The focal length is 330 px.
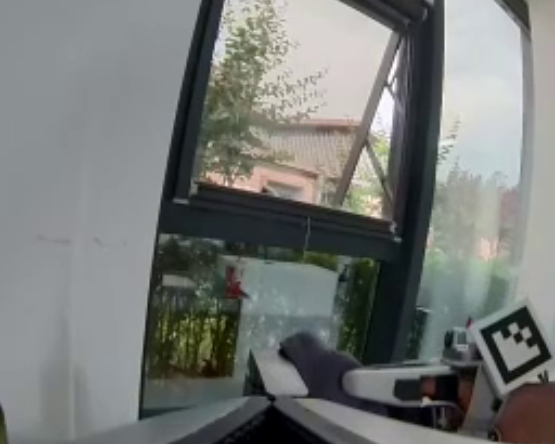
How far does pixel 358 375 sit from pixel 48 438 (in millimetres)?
445

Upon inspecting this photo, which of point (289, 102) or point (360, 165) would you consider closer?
point (289, 102)

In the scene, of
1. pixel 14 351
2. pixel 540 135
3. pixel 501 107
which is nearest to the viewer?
pixel 14 351

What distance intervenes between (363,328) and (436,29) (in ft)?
3.483

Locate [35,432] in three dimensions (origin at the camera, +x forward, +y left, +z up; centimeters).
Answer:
(34.5, 34.4, -29.6)

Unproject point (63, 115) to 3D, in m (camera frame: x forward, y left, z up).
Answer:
(0.365, 0.270, 0.139)

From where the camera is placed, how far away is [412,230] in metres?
0.968

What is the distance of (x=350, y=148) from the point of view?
0.979m

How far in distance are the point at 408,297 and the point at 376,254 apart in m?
0.181

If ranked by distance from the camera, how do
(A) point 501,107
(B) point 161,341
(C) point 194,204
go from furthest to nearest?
(A) point 501,107, (B) point 161,341, (C) point 194,204

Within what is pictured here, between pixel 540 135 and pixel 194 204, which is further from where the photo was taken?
pixel 540 135

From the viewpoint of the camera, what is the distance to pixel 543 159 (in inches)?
51.14

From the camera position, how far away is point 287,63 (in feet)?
2.890

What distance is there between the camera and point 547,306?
1193mm

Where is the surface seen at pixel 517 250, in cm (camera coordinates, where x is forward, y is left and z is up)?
(156.3, -130.9, -13.8)

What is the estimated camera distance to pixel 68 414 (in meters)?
0.369

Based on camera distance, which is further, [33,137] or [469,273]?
[469,273]

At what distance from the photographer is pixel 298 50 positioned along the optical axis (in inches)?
35.25

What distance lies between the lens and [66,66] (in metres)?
0.361

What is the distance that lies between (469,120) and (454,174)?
0.937 feet

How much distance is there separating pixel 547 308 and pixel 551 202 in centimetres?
47.9

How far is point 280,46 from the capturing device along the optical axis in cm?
87.0

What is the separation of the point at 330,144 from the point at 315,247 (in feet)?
1.044
